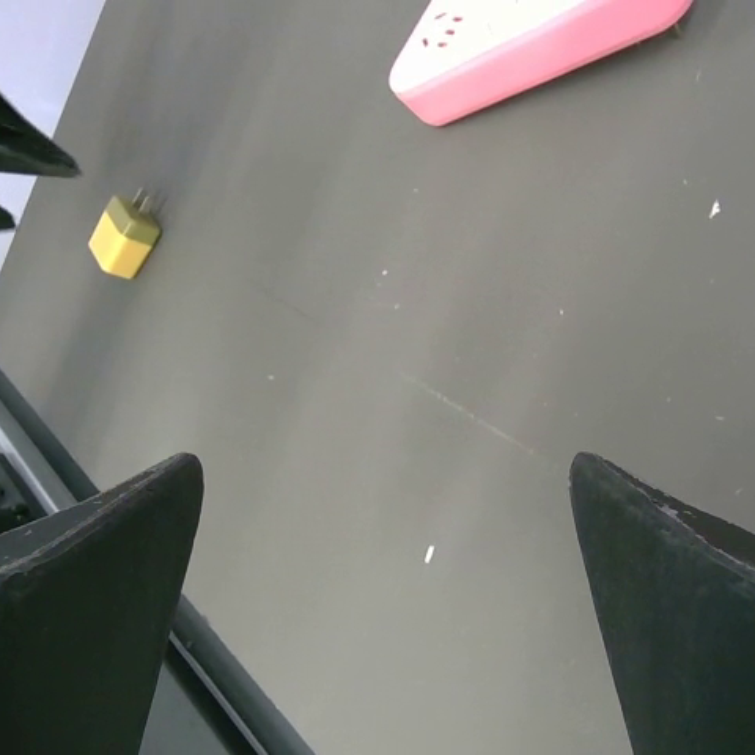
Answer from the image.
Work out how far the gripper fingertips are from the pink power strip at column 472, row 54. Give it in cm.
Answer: About 20.4 cm.
